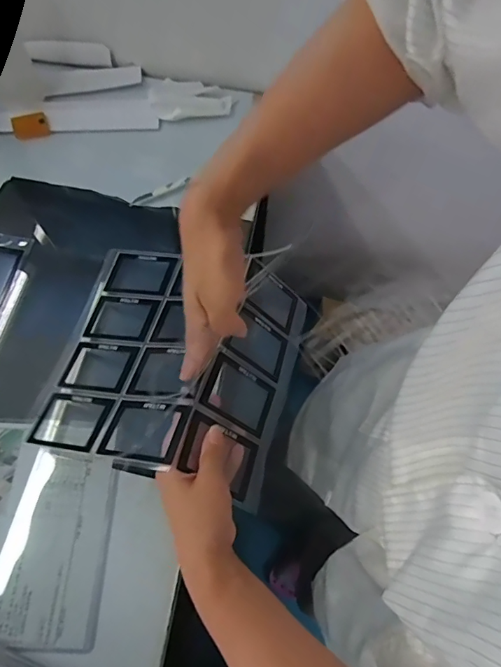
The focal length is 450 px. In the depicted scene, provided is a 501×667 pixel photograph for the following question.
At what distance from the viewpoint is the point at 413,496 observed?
266mm

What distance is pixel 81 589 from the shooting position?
0.449 m

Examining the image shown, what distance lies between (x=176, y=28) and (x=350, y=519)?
75.0 centimetres

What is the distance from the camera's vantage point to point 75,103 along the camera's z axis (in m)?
0.710

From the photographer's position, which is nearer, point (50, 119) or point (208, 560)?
point (208, 560)

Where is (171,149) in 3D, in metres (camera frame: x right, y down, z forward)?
(-0.168, -0.390, 0.948)

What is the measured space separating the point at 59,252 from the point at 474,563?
1.974 ft

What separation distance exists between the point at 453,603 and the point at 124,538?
1.197 ft

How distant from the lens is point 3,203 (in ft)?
2.136

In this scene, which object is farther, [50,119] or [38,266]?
[50,119]

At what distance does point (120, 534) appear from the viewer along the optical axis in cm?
47.3

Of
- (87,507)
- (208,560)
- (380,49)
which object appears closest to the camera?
(380,49)

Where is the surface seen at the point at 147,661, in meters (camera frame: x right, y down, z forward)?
(-0.098, 0.313, 0.427)

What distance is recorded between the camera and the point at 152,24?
71.3 cm

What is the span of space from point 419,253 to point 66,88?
769 millimetres

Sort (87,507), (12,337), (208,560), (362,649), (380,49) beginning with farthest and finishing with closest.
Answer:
(12,337), (87,507), (362,649), (208,560), (380,49)

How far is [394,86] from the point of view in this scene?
29.4 cm

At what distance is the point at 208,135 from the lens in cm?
93.1

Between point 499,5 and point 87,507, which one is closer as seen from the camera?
point 499,5

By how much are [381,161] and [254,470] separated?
64.4cm

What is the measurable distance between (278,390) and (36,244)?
0.392 m

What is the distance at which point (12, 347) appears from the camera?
0.562 metres

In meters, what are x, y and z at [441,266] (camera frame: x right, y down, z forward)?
(0.433, -0.152, 1.018)
